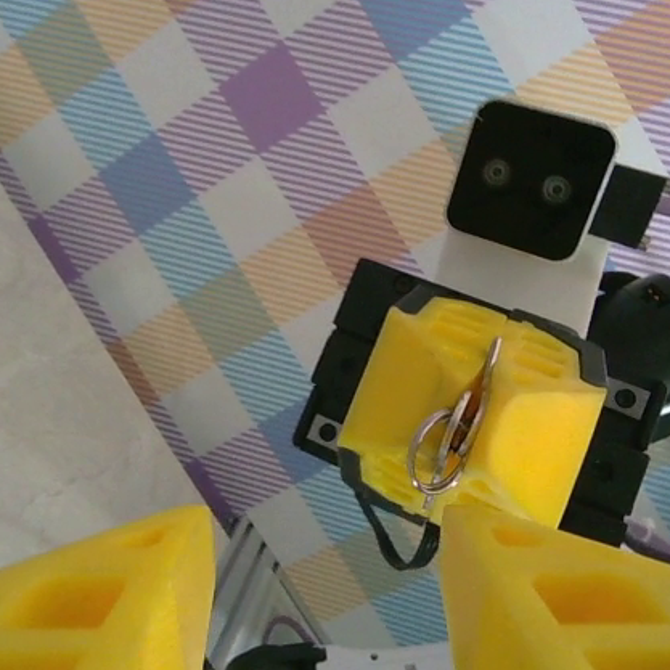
Question: How far is the key seen at (476, 394) laterally from where the fingertips are? No need to be exact.
Answer: Right: 0.03 metres.

Question: If the end effector travels 0.067 metres straight along where it's pointed, does it stop short of the key seen at (476, 394)?
Answer: Nope.

